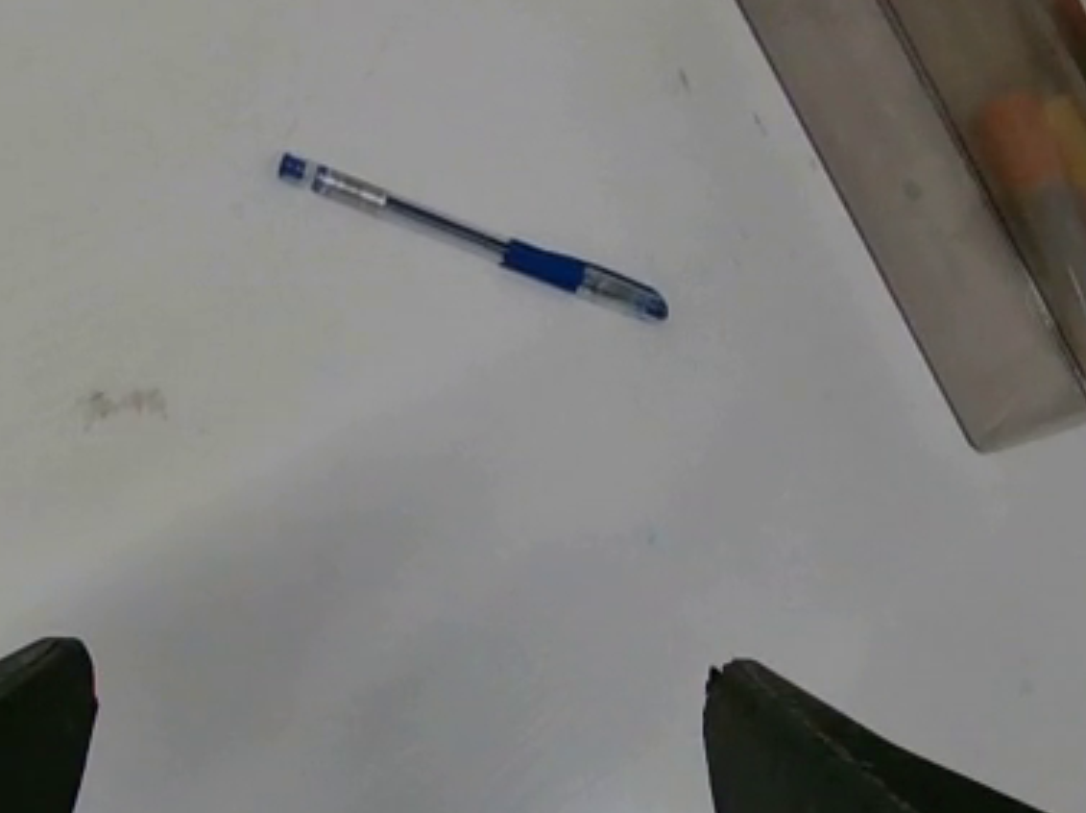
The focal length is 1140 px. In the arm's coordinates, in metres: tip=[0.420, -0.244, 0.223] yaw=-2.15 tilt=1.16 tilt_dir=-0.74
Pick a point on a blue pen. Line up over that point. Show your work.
Blue pen: pixel (548, 266)
Going straight down, the gripper lands at: (183, 764)
Gap right in the image ~ 0.117 m
Gap up in the image ~ 0.178 m
Image right, in the arm's axes = (cos(yaw), sin(yaw)) = (cos(-2.15), sin(-2.15)) = (-0.547, -0.837)
Image up, in the arm's axes = (-sin(yaw), cos(yaw)) = (0.837, -0.547)
Move = gap right * image right + gap up * image up = 0.117 * (-0.547, -0.837) + 0.178 * (0.837, -0.547) = (0.085, -0.195) m
New position = tip + move = (0.420, -0.244) + (0.085, -0.195) = (0.505, -0.439) m
Distance to move = sqrt(0.085**2 + (-0.195)**2) = 0.213 m
Lined up to begin with (within 0.02 m)? 0.213 >= 0.02, so no
